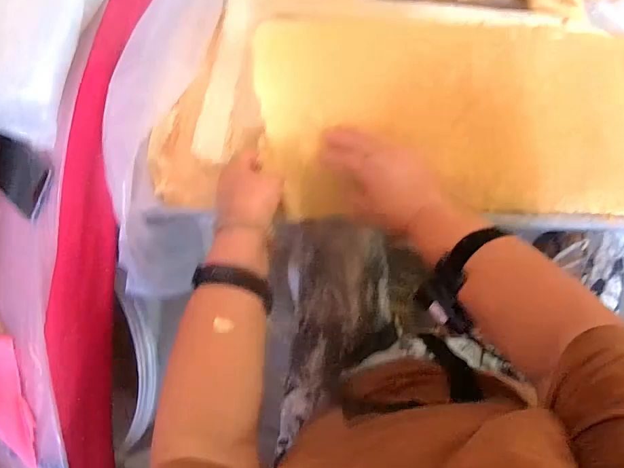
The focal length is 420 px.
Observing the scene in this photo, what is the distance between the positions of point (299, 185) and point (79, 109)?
31.1cm

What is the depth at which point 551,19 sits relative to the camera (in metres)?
0.491

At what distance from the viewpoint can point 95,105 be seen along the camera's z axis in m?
0.473

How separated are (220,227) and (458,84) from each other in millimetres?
347

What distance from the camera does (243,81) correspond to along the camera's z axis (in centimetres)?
53.7

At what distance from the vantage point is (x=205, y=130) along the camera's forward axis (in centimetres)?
53.8

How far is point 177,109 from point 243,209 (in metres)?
0.238

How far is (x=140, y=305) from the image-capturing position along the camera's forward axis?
0.675 m

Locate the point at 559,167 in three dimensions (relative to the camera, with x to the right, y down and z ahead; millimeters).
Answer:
(323, -88, 475)

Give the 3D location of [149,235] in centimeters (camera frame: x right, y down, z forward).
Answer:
(-21.7, 0.2, 52.6)

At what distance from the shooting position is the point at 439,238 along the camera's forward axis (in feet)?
1.480

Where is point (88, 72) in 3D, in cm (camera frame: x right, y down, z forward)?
(-30.4, -21.4, 47.4)

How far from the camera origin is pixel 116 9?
0.493 meters

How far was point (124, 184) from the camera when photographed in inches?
16.86

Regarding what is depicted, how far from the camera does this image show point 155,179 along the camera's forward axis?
1.815ft

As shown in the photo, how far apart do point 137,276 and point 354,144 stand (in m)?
0.309
